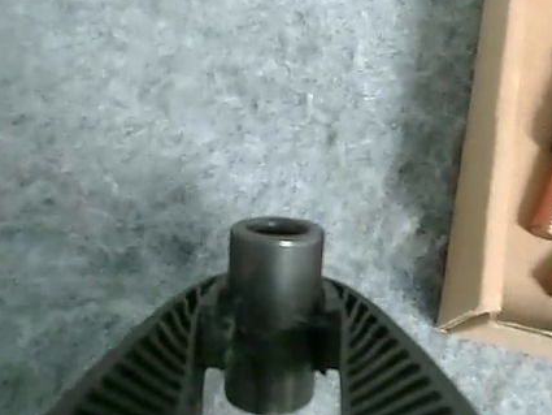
Question: Is point column 238, row 328 farther from the camera than point column 535, row 148, or is it the other way around? Answer in a sentence.
Answer: Point column 535, row 148 is further away.

Question: How far back from point column 83, row 289 is point column 79, row 21 along the optical axis? Tell me briefly.
Answer: Looks like 31 mm.

Question: At what distance from the camera does point column 98, row 64 appear? Answer in a sentence.
Answer: It's roughly 204 mm from the lens.

Question: Who's closer to the camera, point column 112, row 219 or point column 448, row 5? Answer in a sentence.
Answer: Point column 112, row 219 is nearer.

